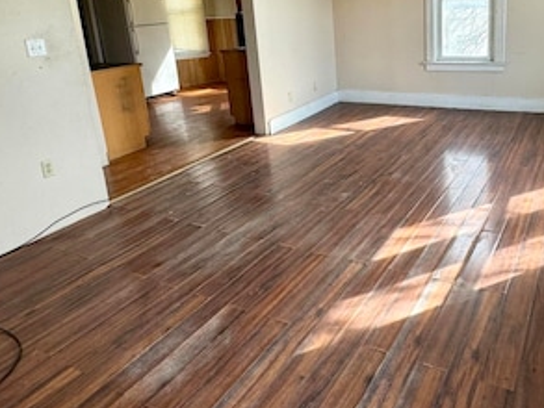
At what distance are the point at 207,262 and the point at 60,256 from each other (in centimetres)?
97

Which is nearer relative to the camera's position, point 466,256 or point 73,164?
point 466,256

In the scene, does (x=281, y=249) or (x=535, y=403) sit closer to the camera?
(x=535, y=403)

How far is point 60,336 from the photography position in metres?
2.51

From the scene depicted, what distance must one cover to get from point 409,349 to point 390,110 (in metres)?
4.21

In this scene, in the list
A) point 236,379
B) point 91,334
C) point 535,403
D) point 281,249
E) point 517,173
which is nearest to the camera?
point 535,403

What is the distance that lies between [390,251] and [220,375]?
118 cm

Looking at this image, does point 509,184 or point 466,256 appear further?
point 509,184

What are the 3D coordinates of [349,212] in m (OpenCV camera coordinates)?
(0.57, 0.04, 3.29)

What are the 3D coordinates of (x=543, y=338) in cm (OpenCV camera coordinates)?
(116, 56, 196)

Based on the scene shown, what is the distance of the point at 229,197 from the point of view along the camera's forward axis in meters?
3.79

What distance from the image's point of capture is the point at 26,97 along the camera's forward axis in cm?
327

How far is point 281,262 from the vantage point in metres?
2.81

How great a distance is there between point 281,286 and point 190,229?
1.01 m

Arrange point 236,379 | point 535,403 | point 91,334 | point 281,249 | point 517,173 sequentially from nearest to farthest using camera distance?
point 535,403 → point 236,379 → point 91,334 → point 281,249 → point 517,173

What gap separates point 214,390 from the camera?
2.03m

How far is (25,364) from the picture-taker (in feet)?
7.78

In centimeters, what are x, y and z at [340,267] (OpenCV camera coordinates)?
(41, 33, 267)

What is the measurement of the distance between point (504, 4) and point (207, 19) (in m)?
5.57

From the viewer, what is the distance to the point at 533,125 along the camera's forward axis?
4559mm

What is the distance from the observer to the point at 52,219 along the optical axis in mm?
3586

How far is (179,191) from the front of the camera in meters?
4.03

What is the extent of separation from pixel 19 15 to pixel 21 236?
1420mm
